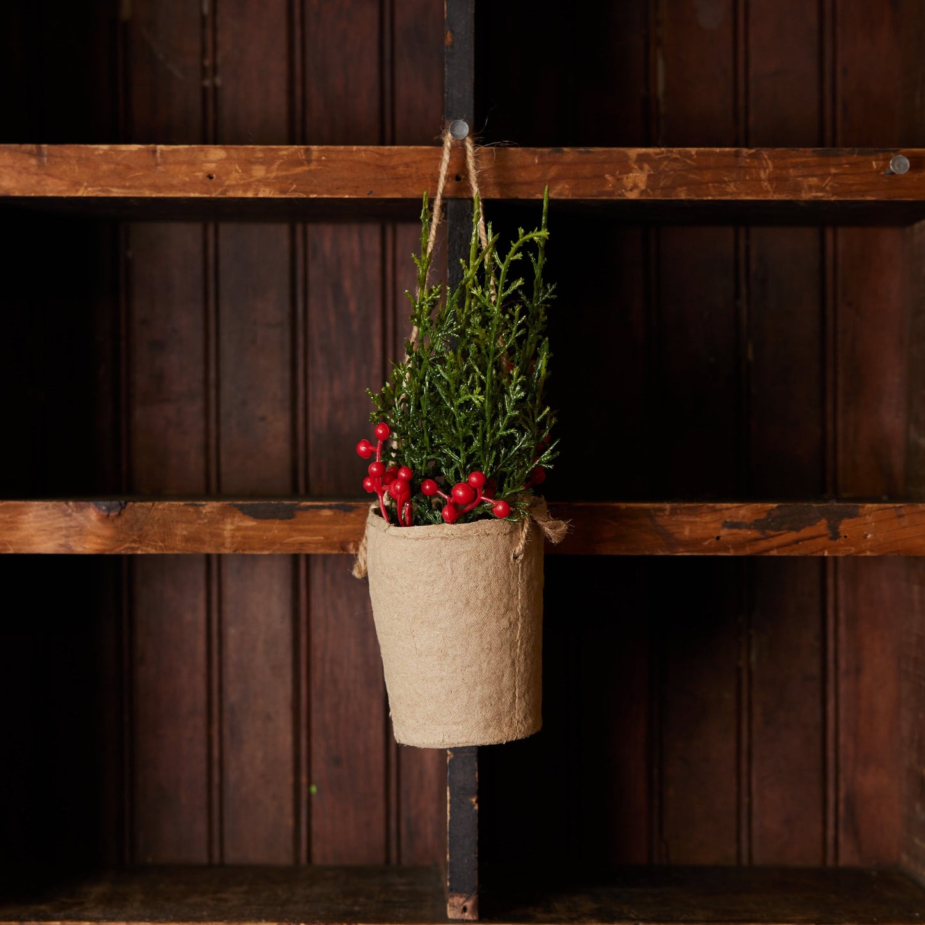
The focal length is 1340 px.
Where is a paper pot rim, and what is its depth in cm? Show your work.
Position in the image: (440, 528)
Opposite edges: (366, 526), (522, 528)
Size in the image = sqrt((522 - 366)^2 + (528 - 526)^2) = 156 px
Real size ≈ 8.7 cm
Distance = focal length * real size / size in the image = 1340 * 8.7 / 156 = 74.7 cm
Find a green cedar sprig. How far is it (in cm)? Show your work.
Position in the image: (475, 373)
Opposite edges: (461, 520), (477, 198)
Size in the image = sqrt((477 - 461)^2 + (520 - 198)^2) = 322 px
Real size ≈ 18.4 cm
Distance = focal length * real size / size in the image = 1340 * 18.4 / 322 = 76.6 cm
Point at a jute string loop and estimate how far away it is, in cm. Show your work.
Position in the image: (483, 239)
Opposite edges: (446, 131), (520, 550)
Size in the image = sqrt((520 - 446)^2 + (550 - 131)^2) = 425 px
Real size ≈ 24.5 cm
Distance = focal length * real size / size in the image = 1340 * 24.5 / 425 = 77.2 cm
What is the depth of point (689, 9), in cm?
100.0
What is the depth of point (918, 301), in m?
0.977
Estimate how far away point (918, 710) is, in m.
0.973
